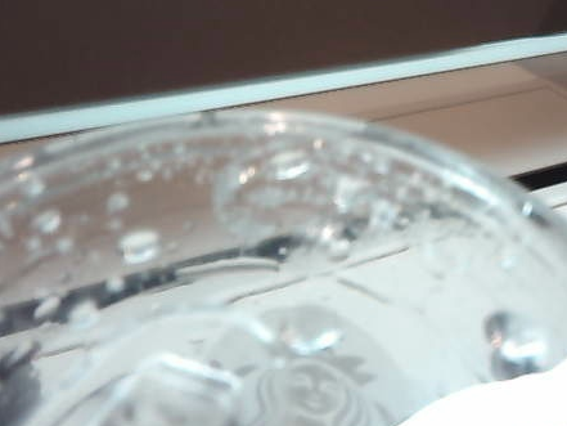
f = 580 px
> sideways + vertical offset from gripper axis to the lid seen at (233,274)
Left: 2.6 cm and down: 8.4 cm
